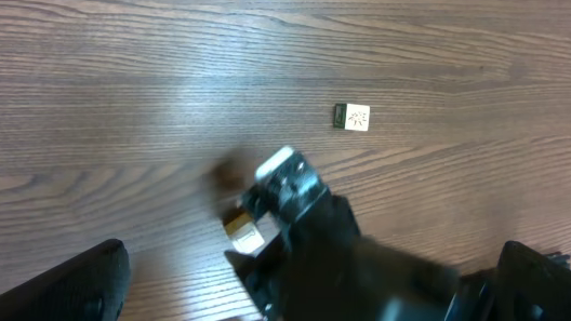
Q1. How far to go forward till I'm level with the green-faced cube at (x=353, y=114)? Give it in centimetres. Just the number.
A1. 30.3

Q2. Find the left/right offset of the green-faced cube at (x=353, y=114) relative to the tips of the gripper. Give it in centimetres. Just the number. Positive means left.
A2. -5.3

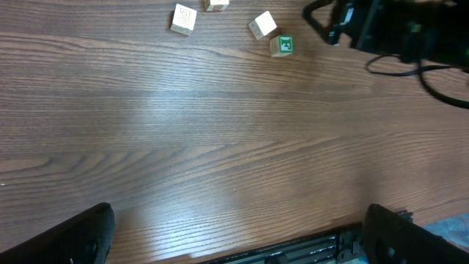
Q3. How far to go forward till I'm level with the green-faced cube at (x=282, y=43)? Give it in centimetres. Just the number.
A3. 35.6

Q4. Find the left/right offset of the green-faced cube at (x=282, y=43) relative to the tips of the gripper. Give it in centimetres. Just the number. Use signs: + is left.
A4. -8.0

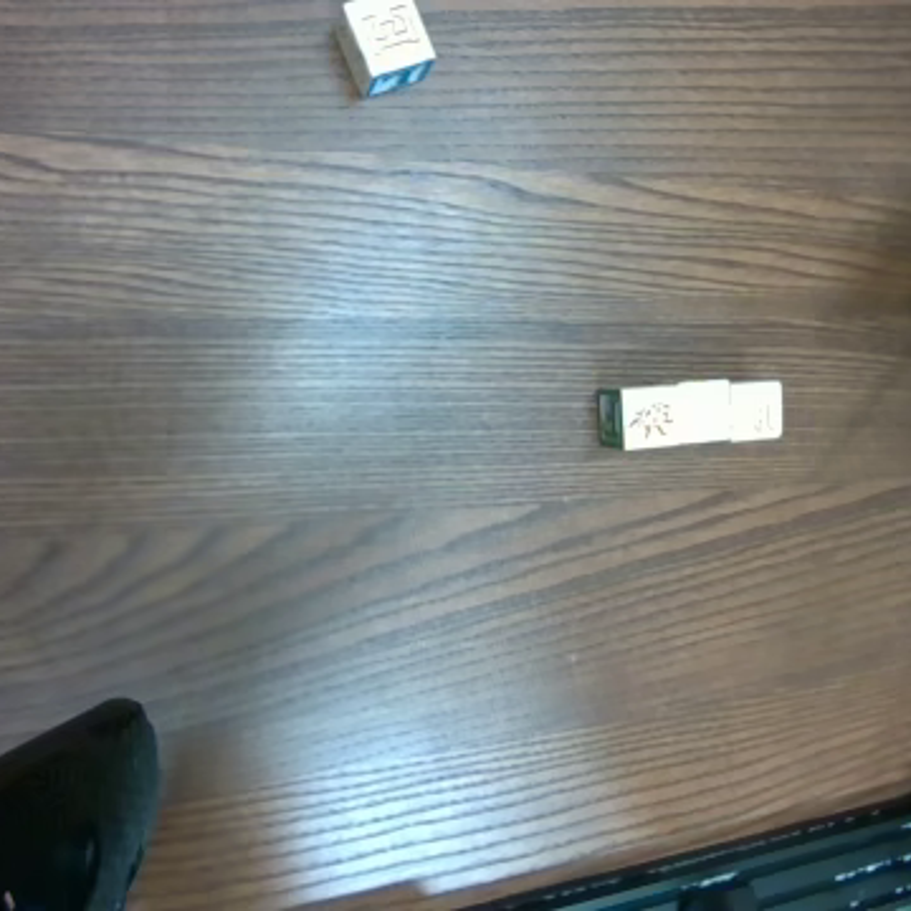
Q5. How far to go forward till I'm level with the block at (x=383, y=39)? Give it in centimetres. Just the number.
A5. 30.6

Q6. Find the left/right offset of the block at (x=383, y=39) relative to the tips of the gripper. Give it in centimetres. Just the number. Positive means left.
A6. 7.9

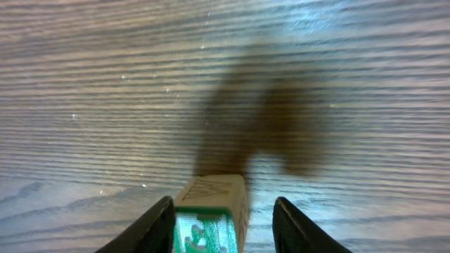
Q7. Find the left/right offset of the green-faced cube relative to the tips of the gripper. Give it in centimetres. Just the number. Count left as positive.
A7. 0.4

